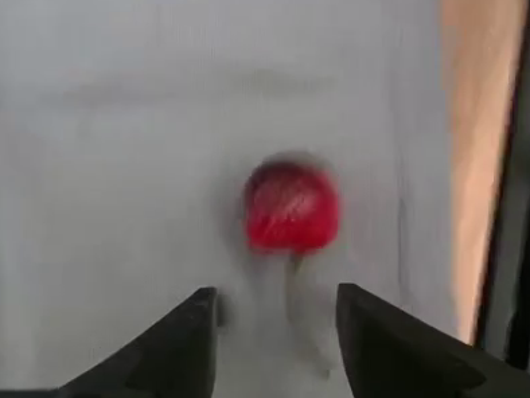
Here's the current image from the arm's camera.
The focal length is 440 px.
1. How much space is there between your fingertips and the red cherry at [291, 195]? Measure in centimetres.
2.8 centimetres, roughly.
